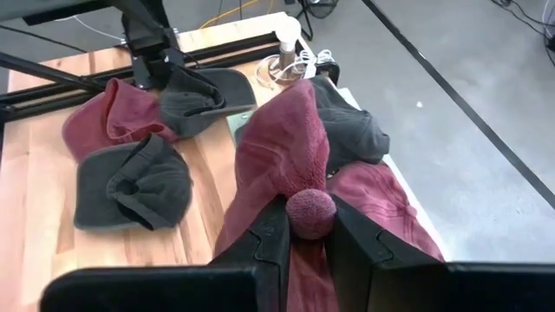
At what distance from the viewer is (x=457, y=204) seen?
150.3 centimetres

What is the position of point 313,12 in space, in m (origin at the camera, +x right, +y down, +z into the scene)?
(0.238, -1.121, 2.176)

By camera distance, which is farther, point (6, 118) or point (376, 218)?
point (6, 118)

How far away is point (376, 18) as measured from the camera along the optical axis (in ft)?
7.722

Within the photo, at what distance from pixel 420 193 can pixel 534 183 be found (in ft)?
2.273

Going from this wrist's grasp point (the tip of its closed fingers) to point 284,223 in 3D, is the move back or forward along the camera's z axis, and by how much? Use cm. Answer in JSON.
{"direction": "back", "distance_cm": 3.1}

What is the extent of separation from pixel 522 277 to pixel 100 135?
71.8 cm

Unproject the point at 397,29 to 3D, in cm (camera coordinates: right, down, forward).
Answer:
(93.7, -104.5, 228.3)

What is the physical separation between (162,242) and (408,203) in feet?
1.402

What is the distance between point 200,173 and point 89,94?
355mm

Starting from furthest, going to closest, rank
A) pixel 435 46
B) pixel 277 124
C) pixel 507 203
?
pixel 435 46, pixel 507 203, pixel 277 124

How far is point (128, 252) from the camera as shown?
0.506 metres

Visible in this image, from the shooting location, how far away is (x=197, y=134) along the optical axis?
2.118 feet

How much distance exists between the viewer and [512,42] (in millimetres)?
2249

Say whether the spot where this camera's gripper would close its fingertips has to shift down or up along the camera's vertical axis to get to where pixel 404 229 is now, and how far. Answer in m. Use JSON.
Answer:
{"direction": "down", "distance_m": 0.074}

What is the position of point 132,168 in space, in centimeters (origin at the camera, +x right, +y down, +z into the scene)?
(-29.5, 2.3, 54.8)

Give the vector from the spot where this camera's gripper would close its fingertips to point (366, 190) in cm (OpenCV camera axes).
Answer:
(9.8, 2.5, 25.5)

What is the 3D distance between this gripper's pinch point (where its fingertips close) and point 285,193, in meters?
0.012

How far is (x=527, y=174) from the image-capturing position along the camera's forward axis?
5.294 ft

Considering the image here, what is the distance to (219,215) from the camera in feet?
1.805

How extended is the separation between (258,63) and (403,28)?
2.024m

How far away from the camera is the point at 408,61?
2092mm

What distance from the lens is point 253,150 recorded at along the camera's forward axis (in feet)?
0.389

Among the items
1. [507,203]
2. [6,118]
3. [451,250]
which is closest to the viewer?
[6,118]

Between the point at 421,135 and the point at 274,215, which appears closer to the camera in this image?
the point at 274,215

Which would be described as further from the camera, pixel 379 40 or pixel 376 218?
pixel 379 40

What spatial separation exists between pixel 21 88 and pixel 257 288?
3.033 feet
